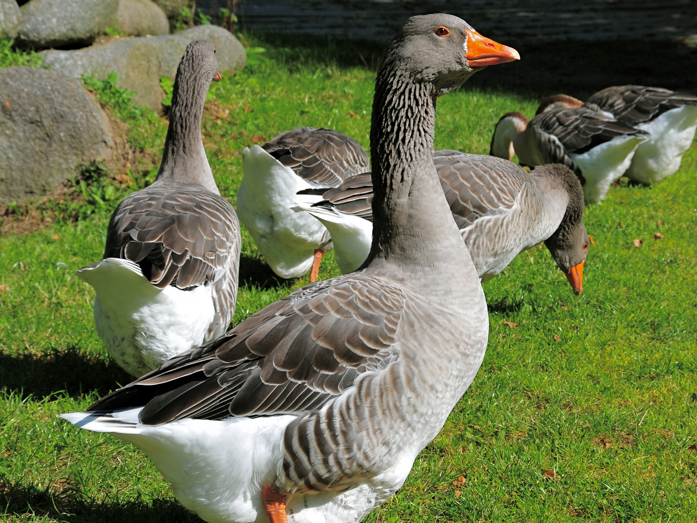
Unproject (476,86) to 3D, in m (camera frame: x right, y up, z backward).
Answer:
(2.37, 3.24, -11.87)

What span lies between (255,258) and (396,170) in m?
3.86

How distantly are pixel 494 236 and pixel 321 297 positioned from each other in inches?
100

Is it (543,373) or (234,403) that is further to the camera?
(543,373)

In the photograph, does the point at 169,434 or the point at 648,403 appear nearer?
the point at 169,434

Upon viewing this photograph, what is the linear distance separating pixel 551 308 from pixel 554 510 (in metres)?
2.50

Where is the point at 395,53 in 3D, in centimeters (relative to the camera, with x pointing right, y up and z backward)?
(22, 99, -304)

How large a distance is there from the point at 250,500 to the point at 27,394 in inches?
92.3

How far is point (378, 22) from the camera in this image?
613 inches

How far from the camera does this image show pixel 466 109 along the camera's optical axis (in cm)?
1016

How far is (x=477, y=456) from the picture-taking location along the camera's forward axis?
394 cm

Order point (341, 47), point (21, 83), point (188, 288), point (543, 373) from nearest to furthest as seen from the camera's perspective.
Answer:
point (188, 288), point (543, 373), point (21, 83), point (341, 47)

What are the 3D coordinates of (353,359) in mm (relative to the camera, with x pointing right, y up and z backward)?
(19, -412, -2675)

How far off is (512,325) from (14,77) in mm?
6129

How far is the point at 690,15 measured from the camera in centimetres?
1709

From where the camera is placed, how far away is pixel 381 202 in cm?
314

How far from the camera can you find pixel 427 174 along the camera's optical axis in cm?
308

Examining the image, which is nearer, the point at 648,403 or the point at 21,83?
the point at 648,403

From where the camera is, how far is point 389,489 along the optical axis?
2.91m

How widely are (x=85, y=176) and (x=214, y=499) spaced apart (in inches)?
224

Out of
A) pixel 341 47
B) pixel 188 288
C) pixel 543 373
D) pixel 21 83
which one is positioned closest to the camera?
pixel 188 288

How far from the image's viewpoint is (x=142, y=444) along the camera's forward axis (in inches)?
102

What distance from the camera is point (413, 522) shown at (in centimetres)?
346
